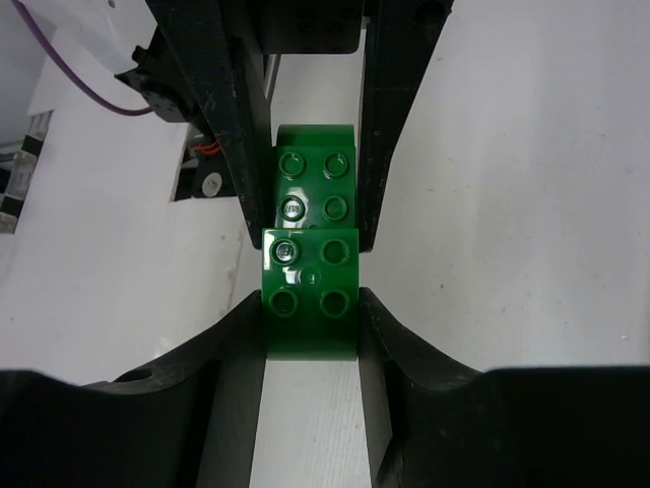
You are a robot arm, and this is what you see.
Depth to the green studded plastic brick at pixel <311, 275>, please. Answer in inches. 5.2 in
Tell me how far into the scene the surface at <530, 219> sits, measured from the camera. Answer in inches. 12.0 in
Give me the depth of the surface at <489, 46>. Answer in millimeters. 357 mm
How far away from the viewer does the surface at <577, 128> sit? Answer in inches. 12.0 in
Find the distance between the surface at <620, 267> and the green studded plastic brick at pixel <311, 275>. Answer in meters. 0.245 m
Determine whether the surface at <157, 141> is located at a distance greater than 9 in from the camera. Yep
